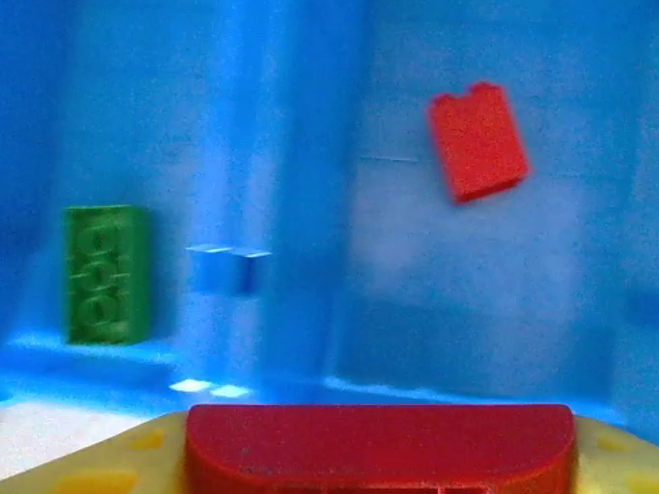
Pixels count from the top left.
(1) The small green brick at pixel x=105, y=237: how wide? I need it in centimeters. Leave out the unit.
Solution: 3.5
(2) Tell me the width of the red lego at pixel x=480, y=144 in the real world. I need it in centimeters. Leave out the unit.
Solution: 3.2
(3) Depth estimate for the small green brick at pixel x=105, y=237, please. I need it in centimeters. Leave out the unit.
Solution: 23.9
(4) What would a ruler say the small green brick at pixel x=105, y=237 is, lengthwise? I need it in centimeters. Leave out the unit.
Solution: 6.3
